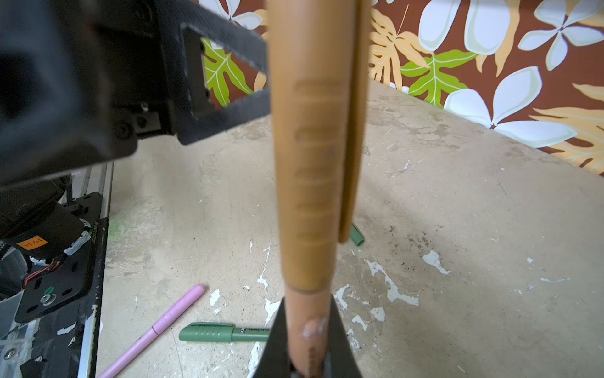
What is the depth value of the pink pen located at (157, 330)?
23.0cm
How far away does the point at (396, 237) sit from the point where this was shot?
29.0cm
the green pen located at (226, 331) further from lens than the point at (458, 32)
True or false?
false
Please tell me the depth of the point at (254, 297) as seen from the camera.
25.4cm
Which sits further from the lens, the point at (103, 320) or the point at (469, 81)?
the point at (469, 81)
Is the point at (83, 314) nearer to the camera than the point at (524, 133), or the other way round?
the point at (83, 314)
